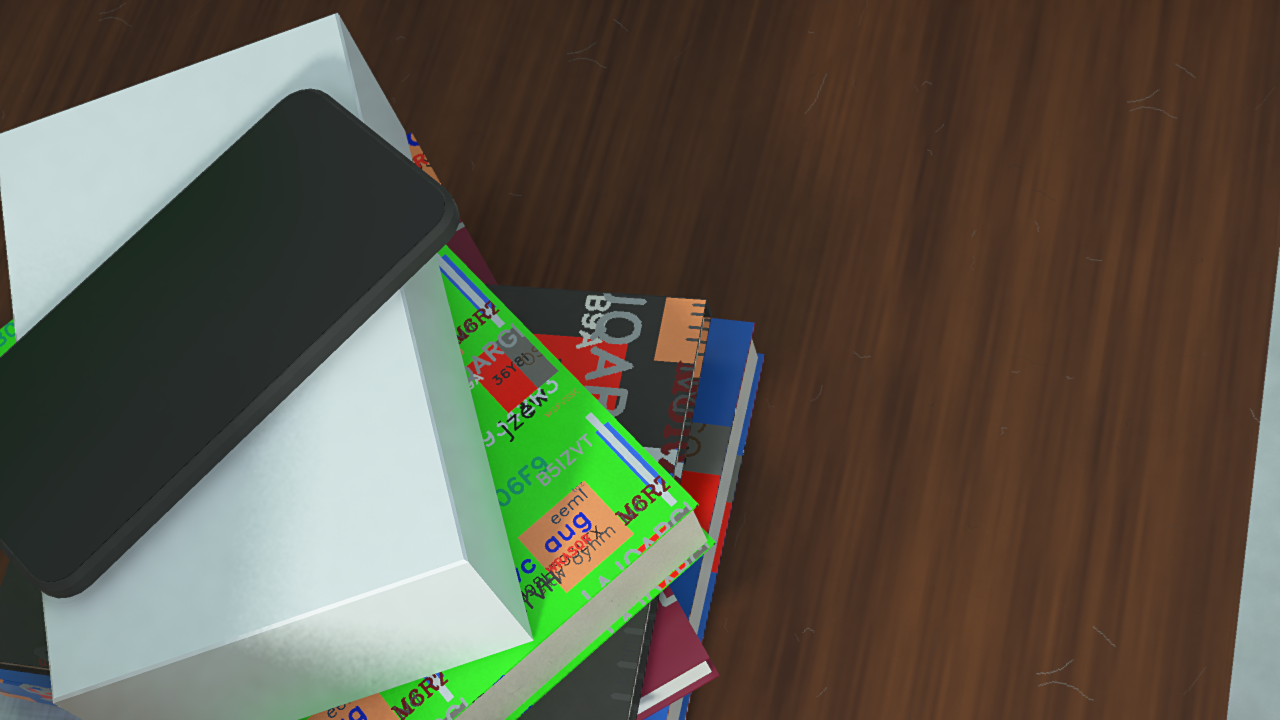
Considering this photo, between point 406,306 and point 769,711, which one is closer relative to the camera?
point 406,306

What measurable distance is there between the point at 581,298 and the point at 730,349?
53mm

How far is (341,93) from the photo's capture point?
1.617 feet

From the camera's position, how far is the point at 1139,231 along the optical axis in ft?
1.934

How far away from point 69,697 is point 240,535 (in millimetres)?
56

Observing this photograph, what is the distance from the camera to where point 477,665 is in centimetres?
47.4

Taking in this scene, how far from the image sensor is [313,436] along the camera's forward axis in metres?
0.444

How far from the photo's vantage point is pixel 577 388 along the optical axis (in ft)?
1.663

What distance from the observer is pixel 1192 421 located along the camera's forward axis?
0.555 metres

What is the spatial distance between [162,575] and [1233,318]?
347 mm

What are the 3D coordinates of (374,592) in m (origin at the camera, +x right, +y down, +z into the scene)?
(-0.064, 0.056, 0.421)

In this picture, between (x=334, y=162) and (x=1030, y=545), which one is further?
(x=1030, y=545)

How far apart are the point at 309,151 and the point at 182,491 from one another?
0.328 feet

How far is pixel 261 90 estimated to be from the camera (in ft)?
1.638

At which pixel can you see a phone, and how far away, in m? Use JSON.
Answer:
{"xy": [202, 331], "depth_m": 0.455}

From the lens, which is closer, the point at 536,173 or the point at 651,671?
the point at 651,671

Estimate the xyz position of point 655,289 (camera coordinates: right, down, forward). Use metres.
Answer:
(0.005, -0.025, 0.618)

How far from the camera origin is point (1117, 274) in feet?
1.915
